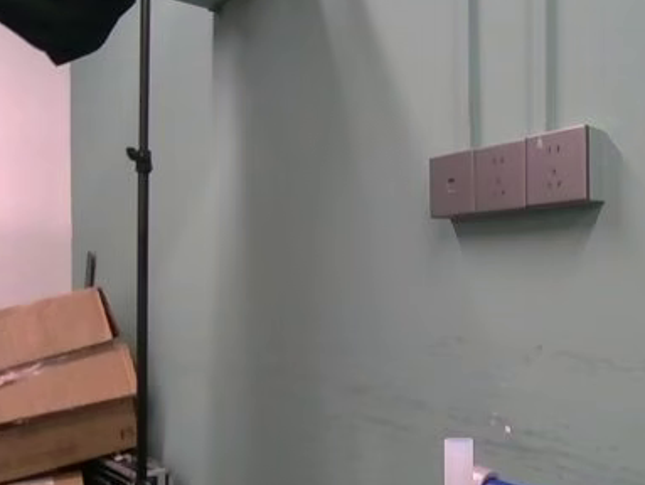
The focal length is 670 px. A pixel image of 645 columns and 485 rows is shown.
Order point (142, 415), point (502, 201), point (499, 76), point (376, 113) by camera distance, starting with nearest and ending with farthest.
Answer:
point (502, 201), point (499, 76), point (376, 113), point (142, 415)

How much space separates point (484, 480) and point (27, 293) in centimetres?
239.7

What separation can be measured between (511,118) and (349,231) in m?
0.378

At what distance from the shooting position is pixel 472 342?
90.3 centimetres

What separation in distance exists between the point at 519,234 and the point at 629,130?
0.192 metres

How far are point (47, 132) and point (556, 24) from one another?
2.158 metres

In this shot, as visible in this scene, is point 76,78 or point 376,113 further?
point 76,78

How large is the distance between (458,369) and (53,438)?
1229 millimetres

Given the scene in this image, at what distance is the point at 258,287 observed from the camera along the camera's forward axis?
4.612 feet

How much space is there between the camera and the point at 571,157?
733 mm

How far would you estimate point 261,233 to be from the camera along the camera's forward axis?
139.6cm

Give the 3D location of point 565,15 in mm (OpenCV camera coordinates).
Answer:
(296, -277, 795)

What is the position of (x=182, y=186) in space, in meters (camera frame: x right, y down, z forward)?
(-0.341, -0.137, 1.729)

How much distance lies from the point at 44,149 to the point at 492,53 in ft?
6.730

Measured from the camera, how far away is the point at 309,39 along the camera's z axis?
1.265m

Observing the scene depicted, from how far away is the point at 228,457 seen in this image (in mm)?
1504

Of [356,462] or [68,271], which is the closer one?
[356,462]

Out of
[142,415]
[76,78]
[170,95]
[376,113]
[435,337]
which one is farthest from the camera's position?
[76,78]

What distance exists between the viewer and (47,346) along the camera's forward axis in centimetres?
176.5

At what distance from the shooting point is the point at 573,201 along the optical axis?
0.734 m

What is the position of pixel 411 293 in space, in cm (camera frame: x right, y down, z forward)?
(13.9, 7.9, 101.2)

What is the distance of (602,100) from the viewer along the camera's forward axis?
2.455 ft

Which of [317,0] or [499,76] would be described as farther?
[317,0]
